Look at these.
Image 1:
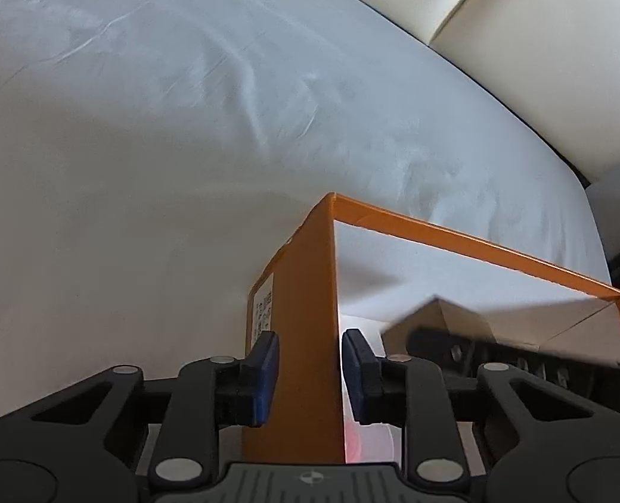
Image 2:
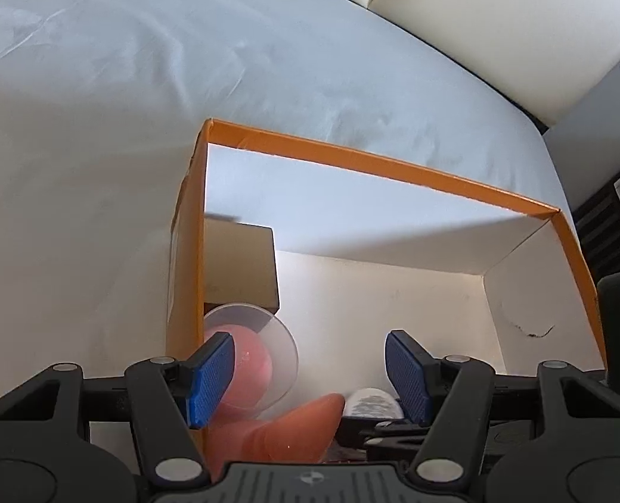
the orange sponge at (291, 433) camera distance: 17 cm.
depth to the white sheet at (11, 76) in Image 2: 32 cm.
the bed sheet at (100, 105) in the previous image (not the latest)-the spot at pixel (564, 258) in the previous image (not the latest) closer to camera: The bed sheet at (100, 105) in the previous image (not the latest).
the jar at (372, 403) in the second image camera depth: 26 cm.
